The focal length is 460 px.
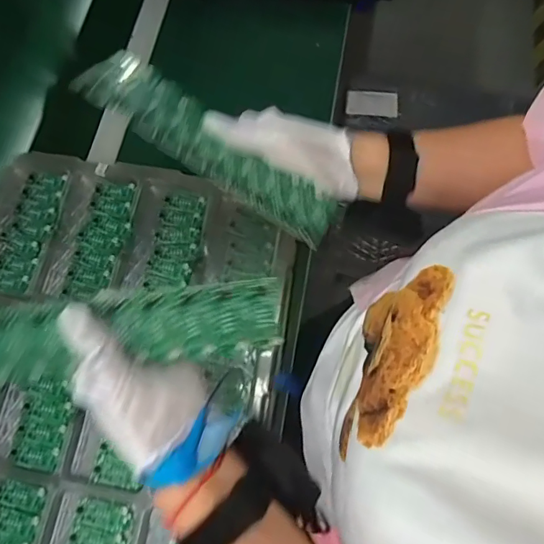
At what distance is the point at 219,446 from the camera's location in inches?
12.47

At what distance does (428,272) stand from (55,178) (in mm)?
527

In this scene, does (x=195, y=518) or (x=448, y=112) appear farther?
(x=448, y=112)

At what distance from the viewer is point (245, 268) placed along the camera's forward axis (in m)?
0.57

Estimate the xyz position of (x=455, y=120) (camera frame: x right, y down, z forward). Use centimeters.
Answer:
(37.6, -31.5, 91.7)

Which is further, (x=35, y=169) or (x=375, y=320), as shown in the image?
(x=35, y=169)

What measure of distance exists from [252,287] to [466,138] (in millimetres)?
238

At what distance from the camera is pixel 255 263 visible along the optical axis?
0.57 m

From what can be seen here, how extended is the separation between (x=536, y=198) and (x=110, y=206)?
49.0 cm

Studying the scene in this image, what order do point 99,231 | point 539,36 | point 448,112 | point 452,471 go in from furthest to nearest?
point 539,36, point 448,112, point 99,231, point 452,471

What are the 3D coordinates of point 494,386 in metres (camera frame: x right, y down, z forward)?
(0.093, 0.046, 0.201)

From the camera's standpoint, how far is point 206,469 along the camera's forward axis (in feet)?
1.01

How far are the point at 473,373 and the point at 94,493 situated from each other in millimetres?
445

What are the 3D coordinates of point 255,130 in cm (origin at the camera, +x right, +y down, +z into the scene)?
(-1.4, -11.8, 36.6)

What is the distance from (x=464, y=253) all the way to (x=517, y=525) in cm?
11.9

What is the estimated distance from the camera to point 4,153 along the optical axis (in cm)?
86.8

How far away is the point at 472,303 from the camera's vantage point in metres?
0.22

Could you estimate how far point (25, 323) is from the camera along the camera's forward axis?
29.2cm

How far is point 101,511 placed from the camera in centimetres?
50.3

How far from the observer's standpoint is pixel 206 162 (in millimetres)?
351

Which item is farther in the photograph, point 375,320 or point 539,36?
point 539,36

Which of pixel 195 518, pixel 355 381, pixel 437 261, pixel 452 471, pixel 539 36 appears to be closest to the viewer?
pixel 452 471

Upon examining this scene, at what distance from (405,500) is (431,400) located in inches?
1.66
